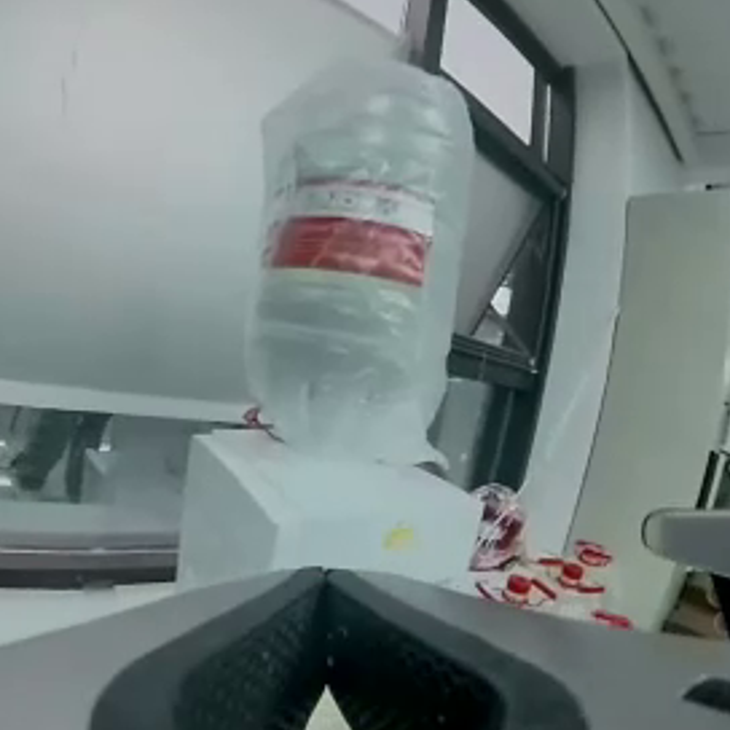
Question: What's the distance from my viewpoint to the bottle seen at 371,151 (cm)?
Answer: 38.5 centimeters from the camera.

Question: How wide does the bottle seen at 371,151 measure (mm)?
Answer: 217 millimeters or so.

